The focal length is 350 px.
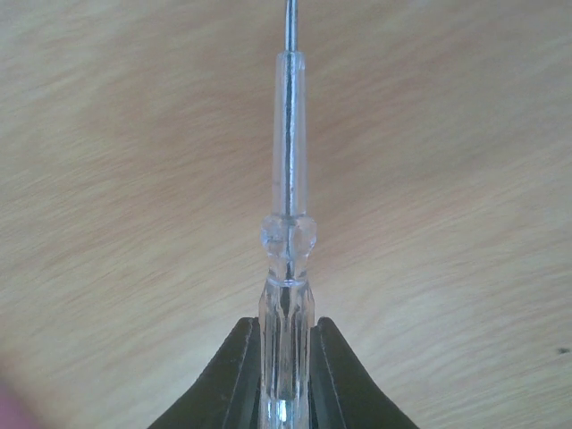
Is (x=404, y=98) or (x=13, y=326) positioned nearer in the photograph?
(x=404, y=98)

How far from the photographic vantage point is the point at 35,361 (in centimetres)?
16.0

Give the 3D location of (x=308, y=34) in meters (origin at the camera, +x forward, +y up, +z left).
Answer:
(0.126, 0.064, -0.009)

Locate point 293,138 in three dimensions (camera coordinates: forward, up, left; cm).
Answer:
(13.2, 2.7, -0.4)

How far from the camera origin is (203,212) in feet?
0.461

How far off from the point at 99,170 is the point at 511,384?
18.7cm

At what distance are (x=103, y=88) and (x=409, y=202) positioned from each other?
12.6 centimetres

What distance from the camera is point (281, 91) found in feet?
0.426

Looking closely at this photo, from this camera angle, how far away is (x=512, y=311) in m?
0.134

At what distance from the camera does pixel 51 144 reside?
143 mm

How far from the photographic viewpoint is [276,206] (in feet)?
0.446

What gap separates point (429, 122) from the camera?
12.7cm

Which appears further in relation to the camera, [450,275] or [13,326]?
[13,326]

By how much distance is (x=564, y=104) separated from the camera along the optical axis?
12.1cm

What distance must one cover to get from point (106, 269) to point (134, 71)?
0.269 ft

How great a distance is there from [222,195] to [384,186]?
6.2cm

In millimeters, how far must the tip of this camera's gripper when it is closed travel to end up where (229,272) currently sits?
54

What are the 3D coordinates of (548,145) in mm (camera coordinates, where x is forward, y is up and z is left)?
(124, 24, -94)

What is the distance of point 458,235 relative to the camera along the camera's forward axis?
0.432ft

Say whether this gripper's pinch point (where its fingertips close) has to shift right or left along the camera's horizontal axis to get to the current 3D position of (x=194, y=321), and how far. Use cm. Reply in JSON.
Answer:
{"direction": "left", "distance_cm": 3.8}

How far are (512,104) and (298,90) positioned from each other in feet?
0.250

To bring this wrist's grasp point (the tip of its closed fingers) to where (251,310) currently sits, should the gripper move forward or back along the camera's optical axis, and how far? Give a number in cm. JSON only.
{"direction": "forward", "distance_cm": 5.0}

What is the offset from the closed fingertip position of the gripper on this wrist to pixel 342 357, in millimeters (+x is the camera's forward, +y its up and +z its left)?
(-27, 6, -11)

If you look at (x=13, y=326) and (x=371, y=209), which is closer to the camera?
(x=371, y=209)

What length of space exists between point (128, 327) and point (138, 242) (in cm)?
3.9
